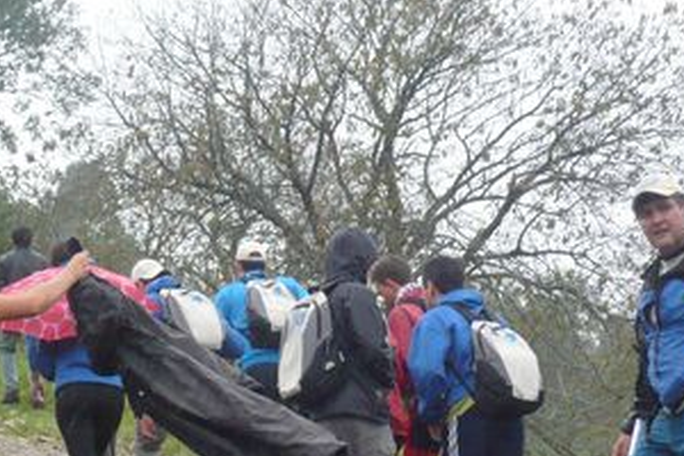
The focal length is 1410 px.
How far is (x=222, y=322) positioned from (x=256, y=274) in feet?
2.66

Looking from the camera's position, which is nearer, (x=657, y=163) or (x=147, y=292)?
(x=147, y=292)

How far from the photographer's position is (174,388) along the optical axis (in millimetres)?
6337

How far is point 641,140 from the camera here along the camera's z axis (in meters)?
17.9

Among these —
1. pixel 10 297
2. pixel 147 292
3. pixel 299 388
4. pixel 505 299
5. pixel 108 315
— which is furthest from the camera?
pixel 505 299

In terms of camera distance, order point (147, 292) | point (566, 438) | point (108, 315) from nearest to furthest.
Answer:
point (108, 315)
point (147, 292)
point (566, 438)

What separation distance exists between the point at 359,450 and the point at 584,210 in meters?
10.1

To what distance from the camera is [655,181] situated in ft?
18.9

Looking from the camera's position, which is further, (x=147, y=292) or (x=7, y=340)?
(x=7, y=340)

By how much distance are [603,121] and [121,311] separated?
12.4 m

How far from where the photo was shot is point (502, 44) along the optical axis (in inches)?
716

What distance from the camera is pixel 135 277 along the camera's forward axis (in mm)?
9588

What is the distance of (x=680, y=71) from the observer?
1812cm

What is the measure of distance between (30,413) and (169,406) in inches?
371

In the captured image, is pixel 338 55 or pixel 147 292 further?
pixel 338 55

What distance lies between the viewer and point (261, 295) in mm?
9313

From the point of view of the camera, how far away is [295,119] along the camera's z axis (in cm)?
1800

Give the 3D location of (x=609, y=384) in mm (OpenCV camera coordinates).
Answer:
(2496, 1459, 13233)

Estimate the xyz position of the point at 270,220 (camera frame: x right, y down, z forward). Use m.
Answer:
(-0.92, -0.10, 18.04)

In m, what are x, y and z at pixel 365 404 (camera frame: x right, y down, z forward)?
(0.13, 0.99, 7.88)

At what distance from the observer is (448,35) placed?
17.9 m

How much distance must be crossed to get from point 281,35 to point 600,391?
7039mm

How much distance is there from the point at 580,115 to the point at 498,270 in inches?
86.3
